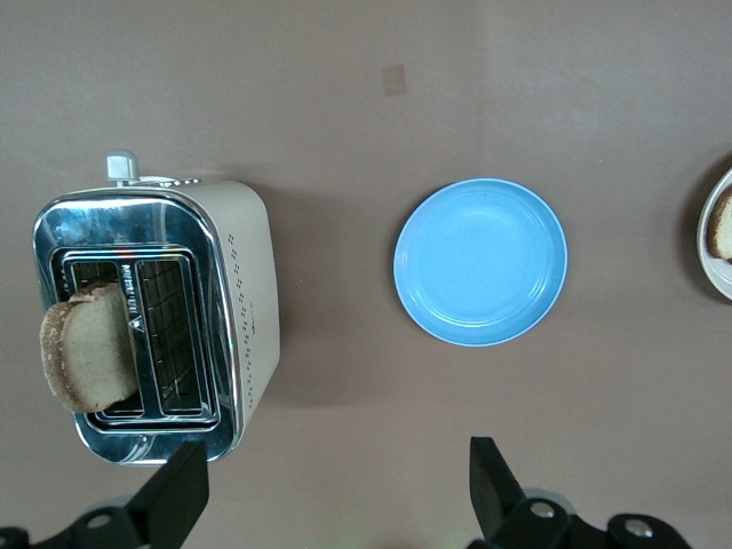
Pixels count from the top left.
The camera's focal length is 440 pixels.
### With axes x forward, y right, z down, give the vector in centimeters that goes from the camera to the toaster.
34.4, -14.4, -2.7

